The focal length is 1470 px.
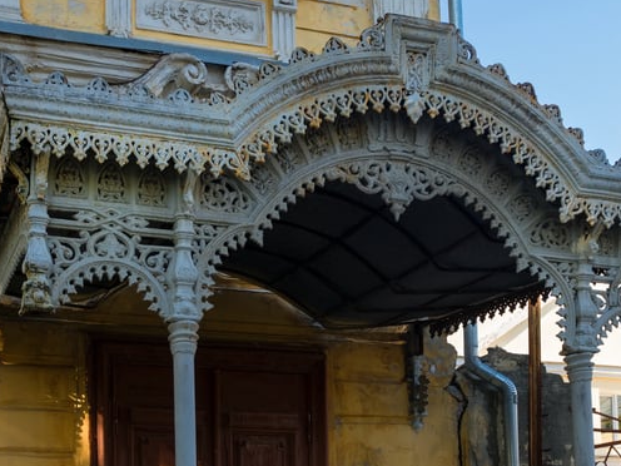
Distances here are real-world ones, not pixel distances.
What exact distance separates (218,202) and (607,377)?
19.7m

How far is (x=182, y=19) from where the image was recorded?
11.3m

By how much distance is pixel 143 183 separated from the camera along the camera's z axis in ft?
28.5

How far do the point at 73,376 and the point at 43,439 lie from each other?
483mm

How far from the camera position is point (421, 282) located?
10.8 m

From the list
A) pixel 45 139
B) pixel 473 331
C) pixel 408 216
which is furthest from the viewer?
pixel 473 331

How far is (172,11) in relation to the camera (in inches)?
443

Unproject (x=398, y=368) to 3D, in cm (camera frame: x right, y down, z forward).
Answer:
(70, 108, 1161)

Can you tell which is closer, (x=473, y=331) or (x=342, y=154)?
(x=342, y=154)

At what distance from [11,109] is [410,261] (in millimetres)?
3576

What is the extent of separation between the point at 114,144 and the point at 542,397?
5.61 metres

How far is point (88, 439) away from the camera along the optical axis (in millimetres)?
10089

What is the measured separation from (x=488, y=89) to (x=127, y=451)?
3.56 m

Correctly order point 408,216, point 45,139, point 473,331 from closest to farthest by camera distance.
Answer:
1. point 45,139
2. point 408,216
3. point 473,331

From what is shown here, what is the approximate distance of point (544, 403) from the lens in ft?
41.4

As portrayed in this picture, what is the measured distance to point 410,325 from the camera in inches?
456

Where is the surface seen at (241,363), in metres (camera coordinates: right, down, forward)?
(-0.51, 0.97, 10.87)

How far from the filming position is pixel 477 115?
361 inches

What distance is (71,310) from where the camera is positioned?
1028 cm

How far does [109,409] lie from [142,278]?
79.2 inches

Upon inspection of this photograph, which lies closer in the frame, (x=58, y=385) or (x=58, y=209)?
(x=58, y=209)

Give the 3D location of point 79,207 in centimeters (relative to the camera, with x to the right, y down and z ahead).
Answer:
(-132, -15, 843)

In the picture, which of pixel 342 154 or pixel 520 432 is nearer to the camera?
pixel 342 154
